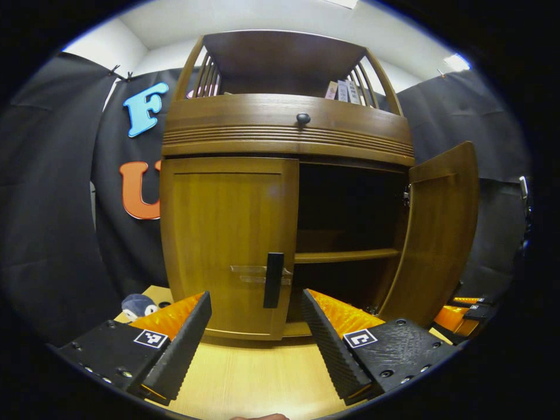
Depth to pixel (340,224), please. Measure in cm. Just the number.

64.5

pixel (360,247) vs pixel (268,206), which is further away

pixel (360,247)

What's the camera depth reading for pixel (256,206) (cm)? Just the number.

33.0

